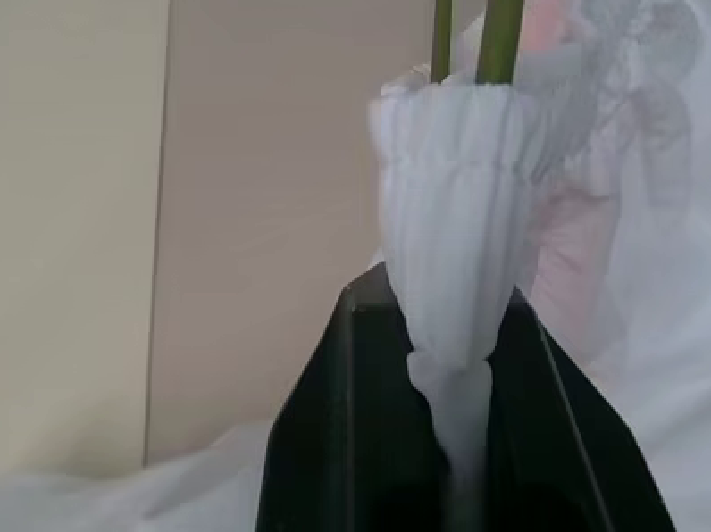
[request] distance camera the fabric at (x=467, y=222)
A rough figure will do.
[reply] 6 cm.
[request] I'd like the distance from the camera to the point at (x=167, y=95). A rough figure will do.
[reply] 32 cm.
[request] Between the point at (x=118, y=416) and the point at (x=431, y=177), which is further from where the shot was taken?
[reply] The point at (x=118, y=416).
